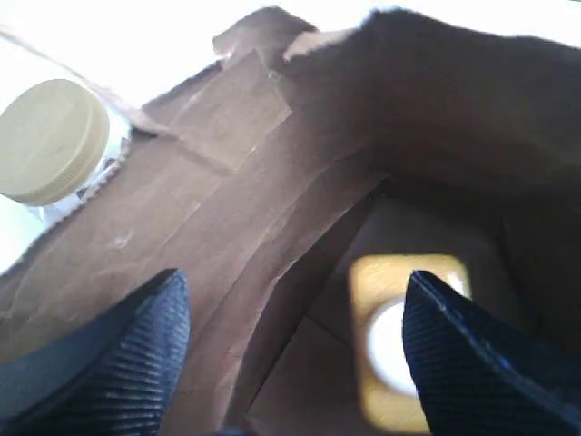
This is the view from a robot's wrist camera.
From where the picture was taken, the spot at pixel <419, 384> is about 4 inches away.
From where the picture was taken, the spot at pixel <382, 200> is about 14 inches away.
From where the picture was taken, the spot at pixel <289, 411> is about 13 inches away.
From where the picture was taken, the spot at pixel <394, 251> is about 14 inches away.
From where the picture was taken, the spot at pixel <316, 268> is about 12 inches away.
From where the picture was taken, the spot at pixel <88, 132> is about 12 inches away.
